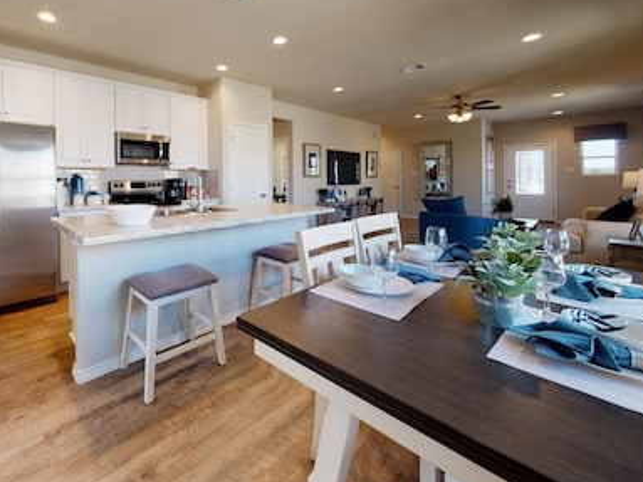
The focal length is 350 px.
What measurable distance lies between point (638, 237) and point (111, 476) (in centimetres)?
394

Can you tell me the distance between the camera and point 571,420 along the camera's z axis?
0.71 metres

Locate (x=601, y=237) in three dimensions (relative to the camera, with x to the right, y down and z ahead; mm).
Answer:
(3072, -90, 3675)

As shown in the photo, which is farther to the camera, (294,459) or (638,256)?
(638,256)

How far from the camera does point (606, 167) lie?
22.7ft

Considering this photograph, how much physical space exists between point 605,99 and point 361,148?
470 cm

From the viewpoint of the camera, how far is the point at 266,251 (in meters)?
2.82

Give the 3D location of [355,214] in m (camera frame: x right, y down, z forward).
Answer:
(0.74, -0.69, 7.30)

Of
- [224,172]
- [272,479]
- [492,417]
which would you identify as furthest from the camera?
[224,172]

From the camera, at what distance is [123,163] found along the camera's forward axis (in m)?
4.12

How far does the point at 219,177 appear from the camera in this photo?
4739 mm

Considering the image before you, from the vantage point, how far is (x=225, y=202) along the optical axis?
4798 mm

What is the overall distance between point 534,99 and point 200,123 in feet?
18.3

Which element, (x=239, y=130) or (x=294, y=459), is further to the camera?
(x=239, y=130)

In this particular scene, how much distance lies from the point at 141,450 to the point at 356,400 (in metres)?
1.32

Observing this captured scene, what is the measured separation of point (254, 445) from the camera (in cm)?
183

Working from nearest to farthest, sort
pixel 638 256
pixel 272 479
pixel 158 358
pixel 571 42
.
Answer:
pixel 272 479 < pixel 158 358 < pixel 638 256 < pixel 571 42

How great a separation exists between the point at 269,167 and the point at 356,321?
172 inches

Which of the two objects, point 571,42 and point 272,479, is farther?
point 571,42

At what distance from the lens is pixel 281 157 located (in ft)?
21.5

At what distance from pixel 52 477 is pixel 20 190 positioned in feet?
8.52

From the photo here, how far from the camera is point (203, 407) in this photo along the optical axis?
208 centimetres

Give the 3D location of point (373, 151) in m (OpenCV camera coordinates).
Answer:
(1.27, -2.23, 8.02)
